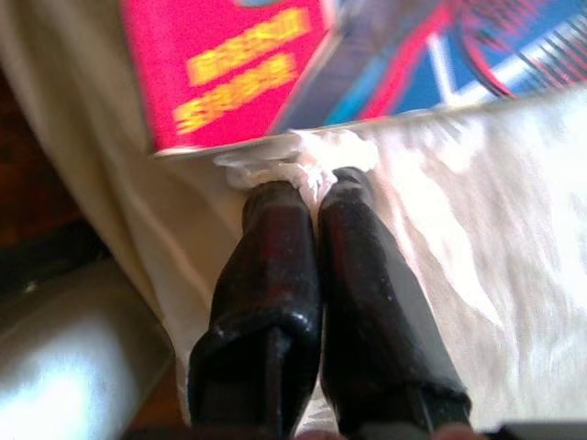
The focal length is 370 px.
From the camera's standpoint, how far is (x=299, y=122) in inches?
3.74

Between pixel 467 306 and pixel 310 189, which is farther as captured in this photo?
pixel 467 306

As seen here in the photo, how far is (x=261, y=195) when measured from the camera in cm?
7.8

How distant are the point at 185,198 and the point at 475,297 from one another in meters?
0.09

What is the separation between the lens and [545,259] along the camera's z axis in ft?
0.32

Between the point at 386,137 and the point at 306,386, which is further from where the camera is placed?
the point at 386,137

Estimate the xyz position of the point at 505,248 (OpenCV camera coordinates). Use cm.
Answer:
(6.3, 1.0, 10.6)

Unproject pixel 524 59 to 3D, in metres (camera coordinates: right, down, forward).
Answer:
(0.064, -0.043, 0.100)

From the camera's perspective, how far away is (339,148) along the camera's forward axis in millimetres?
91

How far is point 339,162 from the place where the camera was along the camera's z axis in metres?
0.09

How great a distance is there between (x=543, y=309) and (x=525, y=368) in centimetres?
1.8

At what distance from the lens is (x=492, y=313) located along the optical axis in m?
0.10

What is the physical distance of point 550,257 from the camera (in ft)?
0.33

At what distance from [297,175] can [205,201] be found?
0.104 ft

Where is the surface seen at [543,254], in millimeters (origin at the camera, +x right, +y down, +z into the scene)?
(68, 11, 98)

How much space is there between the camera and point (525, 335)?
9.8 cm

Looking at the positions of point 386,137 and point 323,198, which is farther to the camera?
point 386,137

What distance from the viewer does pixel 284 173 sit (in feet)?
0.27

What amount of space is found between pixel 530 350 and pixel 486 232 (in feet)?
0.11

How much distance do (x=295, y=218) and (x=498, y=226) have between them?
0.07 metres

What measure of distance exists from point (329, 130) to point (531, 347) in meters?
0.08
